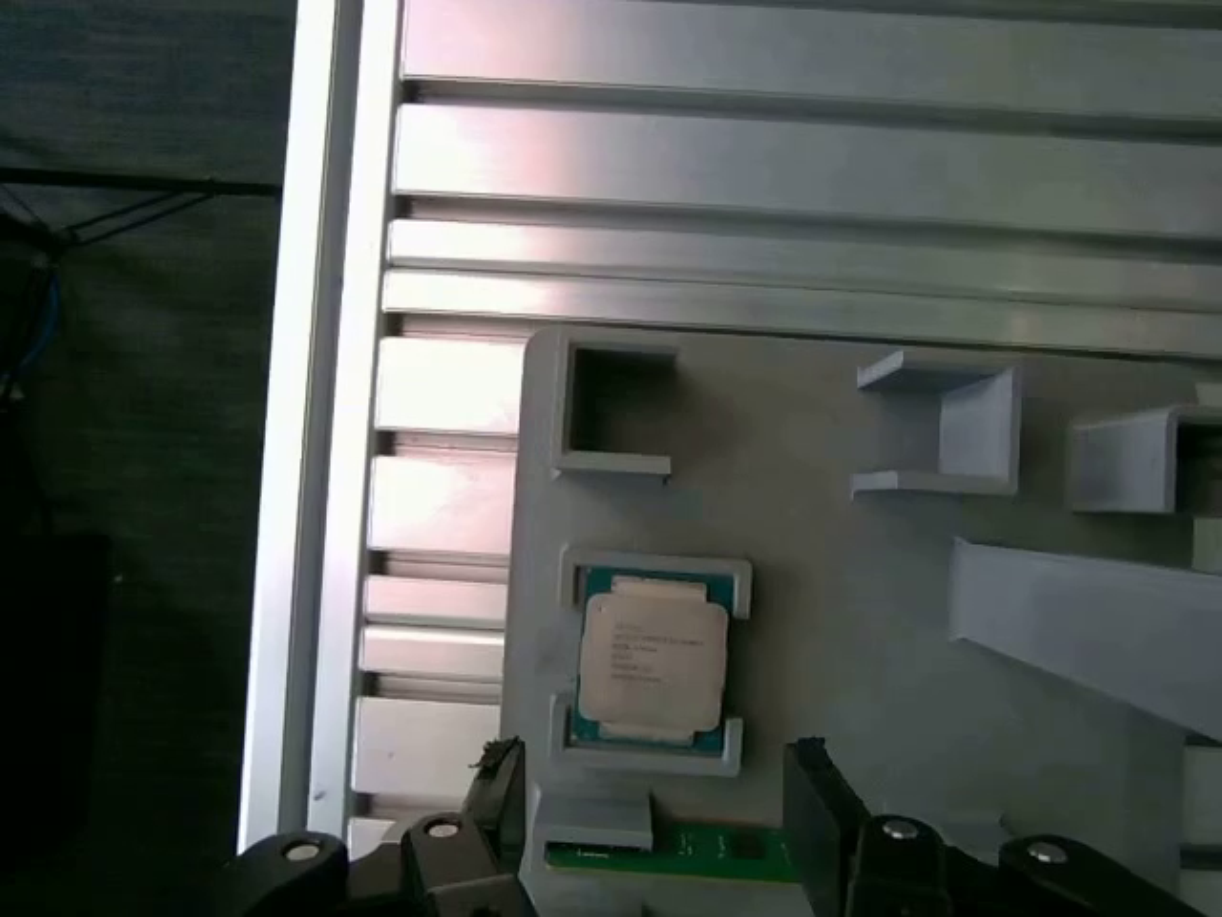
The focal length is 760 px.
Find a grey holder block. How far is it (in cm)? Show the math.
Position in the image: (969, 444)
Opposite edges: (934, 492), (941, 358)
Apparent span = sqrt((941 - 934)**2 + (492 - 358)**2) = 134 px
Actual span ~ 3.6 cm
Distance = focal length * actual span / apparent span = 760 * 3.6 / 134 = 20.4 cm
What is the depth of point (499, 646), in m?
0.249
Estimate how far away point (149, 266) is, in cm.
110.7
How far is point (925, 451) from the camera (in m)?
0.242
